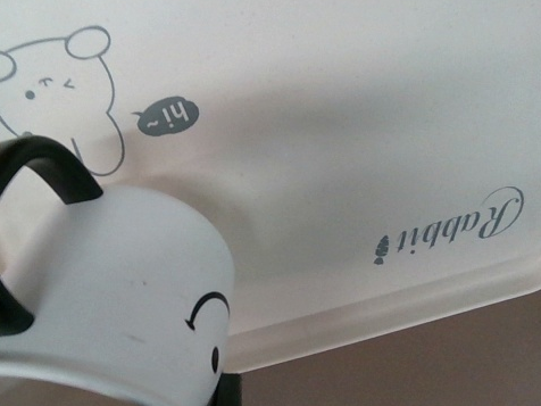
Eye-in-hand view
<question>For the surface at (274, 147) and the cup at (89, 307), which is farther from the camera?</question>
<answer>Between the cup at (89, 307) and the surface at (274, 147), the one that lies farther from the camera is the surface at (274, 147).</answer>
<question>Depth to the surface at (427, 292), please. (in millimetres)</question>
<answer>The range from the camera to the surface at (427, 292) is 254 mm.</answer>
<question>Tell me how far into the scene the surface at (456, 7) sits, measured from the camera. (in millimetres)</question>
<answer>Looking through the camera, the surface at (456, 7) is about 208 mm away.</answer>
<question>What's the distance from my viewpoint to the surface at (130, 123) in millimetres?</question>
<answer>The range from the camera to the surface at (130, 123) is 197 mm.</answer>
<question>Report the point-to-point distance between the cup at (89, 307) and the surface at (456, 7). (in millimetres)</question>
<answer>The Euclidean distance from the cup at (89, 307) to the surface at (456, 7) measures 198 mm.</answer>
